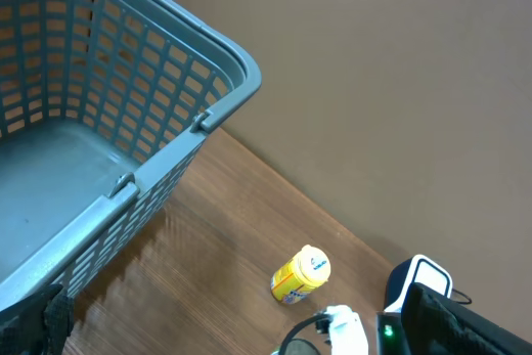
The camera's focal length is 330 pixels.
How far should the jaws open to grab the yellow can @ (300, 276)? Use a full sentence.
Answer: Measured across, the yellow can @ (300, 276) comes to 53 mm.
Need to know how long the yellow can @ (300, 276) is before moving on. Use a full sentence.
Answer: The longest side of the yellow can @ (300, 276) is approximately 107 mm.
